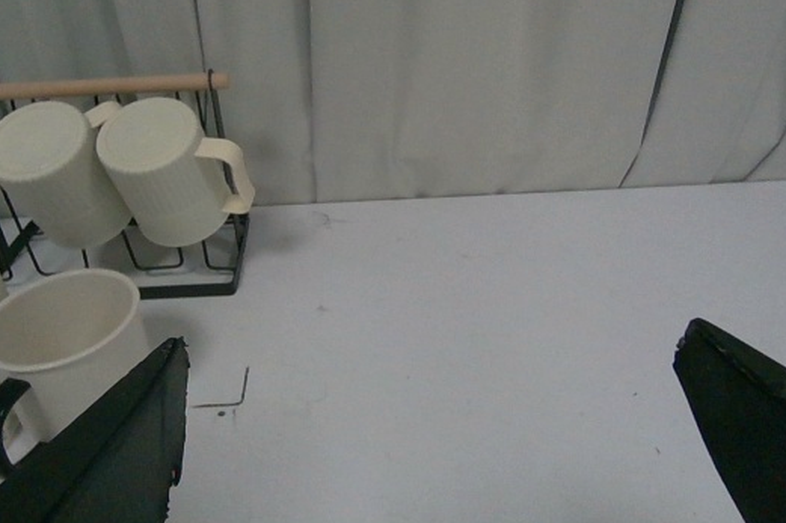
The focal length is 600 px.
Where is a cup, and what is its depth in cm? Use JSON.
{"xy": [38, 149], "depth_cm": 42.1}
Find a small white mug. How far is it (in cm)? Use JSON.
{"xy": [65, 335], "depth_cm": 41.5}
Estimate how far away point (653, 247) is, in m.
0.573
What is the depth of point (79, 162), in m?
0.421
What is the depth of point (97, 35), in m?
0.518
